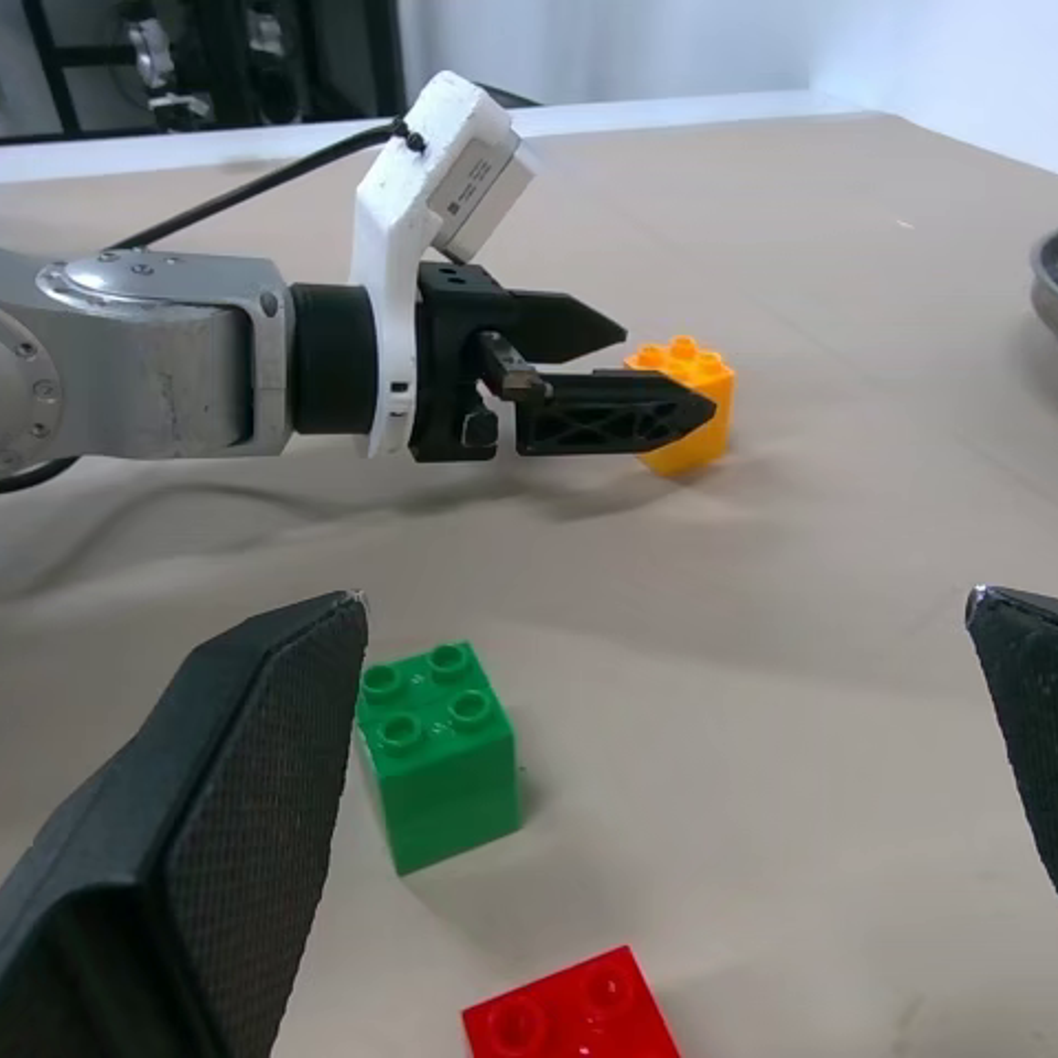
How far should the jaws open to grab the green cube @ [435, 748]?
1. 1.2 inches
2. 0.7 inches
1.
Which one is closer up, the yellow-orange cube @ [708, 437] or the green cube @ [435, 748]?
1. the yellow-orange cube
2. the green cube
2.
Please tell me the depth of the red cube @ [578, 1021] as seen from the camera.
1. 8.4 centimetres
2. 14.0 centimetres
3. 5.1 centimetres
2.
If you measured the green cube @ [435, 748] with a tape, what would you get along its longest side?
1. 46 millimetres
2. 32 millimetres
1.
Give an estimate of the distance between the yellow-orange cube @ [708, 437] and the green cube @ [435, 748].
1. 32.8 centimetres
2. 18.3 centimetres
2.
